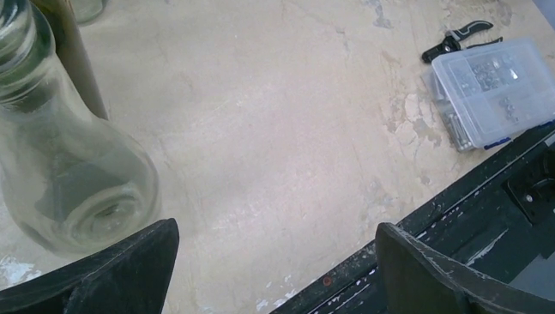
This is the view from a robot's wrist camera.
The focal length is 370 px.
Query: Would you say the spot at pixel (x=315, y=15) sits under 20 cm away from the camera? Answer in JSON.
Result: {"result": false}
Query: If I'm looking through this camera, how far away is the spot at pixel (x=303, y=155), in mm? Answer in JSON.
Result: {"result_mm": 434}
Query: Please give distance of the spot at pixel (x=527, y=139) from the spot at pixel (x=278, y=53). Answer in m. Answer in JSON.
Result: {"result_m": 0.399}
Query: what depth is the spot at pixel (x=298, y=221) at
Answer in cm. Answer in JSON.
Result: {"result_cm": 40.6}
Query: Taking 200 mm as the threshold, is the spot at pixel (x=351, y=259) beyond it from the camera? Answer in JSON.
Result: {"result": true}
